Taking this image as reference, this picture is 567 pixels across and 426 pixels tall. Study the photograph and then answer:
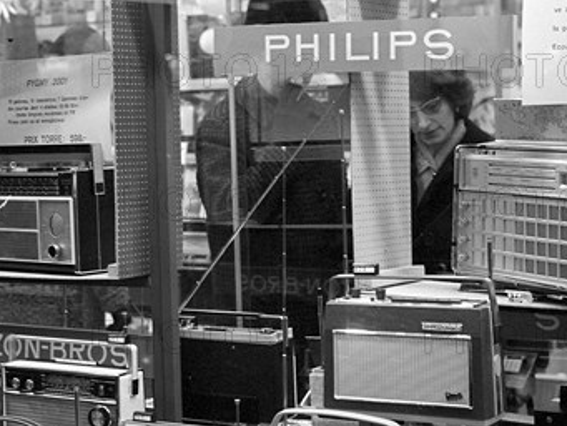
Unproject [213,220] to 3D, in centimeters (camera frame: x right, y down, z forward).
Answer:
(-20, 2, 411)

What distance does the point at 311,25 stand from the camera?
3515 millimetres

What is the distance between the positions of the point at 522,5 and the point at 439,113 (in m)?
0.48

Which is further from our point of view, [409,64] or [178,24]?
[178,24]

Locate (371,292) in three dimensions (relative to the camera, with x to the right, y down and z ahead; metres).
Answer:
(0.21, 0.18, 3.34)

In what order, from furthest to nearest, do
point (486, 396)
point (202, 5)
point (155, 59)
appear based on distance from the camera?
point (202, 5)
point (155, 59)
point (486, 396)

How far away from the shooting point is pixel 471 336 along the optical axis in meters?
3.10

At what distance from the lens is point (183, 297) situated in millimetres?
3909

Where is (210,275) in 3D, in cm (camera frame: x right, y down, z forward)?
(-21, 18, 402)

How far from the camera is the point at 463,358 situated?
3.11 meters

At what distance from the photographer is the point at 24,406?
12.6 ft

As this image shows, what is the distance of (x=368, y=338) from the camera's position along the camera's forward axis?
322cm

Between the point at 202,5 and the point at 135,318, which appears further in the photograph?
the point at 202,5

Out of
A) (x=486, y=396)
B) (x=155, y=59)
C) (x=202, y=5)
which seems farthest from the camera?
(x=202, y=5)

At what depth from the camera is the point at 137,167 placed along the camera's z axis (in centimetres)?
385

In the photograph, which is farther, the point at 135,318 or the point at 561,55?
the point at 135,318

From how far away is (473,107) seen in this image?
3.74 m

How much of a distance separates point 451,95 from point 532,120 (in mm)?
349

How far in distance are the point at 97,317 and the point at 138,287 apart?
306 mm

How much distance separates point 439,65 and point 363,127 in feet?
0.91

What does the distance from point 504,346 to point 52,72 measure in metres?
1.60

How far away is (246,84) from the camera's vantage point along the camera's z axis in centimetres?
411

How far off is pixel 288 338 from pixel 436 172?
59cm
